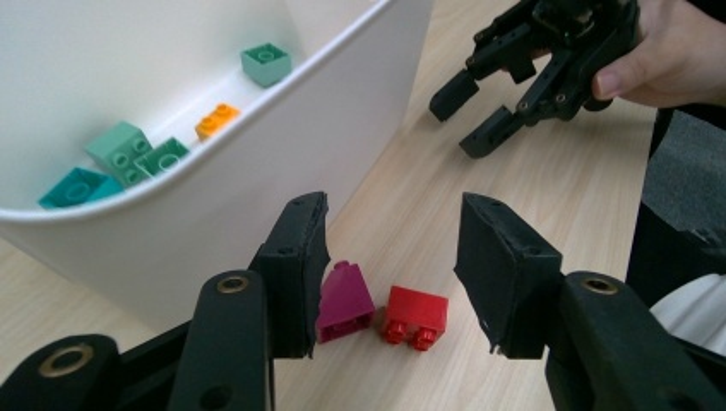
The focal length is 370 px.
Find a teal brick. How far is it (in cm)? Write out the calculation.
Pixel: (266, 60)
Edge pixels: (245, 71), (290, 58)
Size in the image = sqrt((290 - 245)^2 + (71 - 58)^2) = 47 px
True size ≈ 4.1 cm
Depth = focal length * true size / size in the image = 370 * 4.1 / 47 = 32.3 cm
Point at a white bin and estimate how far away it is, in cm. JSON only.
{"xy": [132, 60], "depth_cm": 25.3}
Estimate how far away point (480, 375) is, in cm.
21.0
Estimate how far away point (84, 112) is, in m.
0.24
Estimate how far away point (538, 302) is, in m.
0.07
